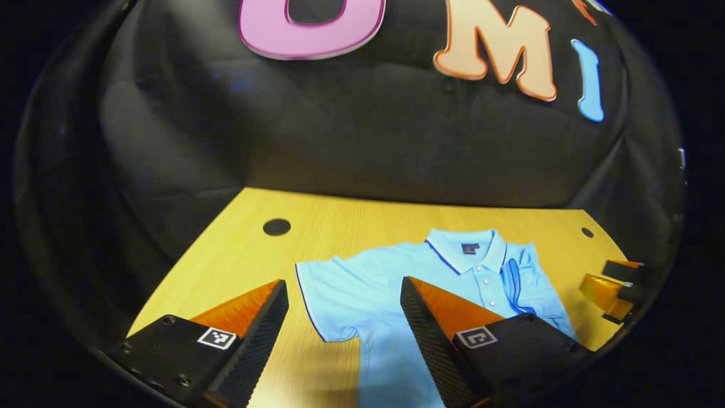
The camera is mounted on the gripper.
Of the point at (282, 263) and the point at (458, 127), the more remote from the camera is the point at (458, 127).
Of the point at (306, 144) and the point at (193, 211), the more remote from the camera is the point at (193, 211).
Of the point at (449, 147) and the point at (332, 258), the more remote from the camera is the point at (449, 147).
The camera depth at the point at (216, 45) is 9 inches.
Measured in 3D, the distance from the point at (282, 263) to the point at (449, 147) is 15 inches.
The point at (306, 144) and the point at (458, 127) sit about 11 inches from each other.
The Euclidean distance from the point at (332, 258) to the point at (216, 45) measures 19 inches.
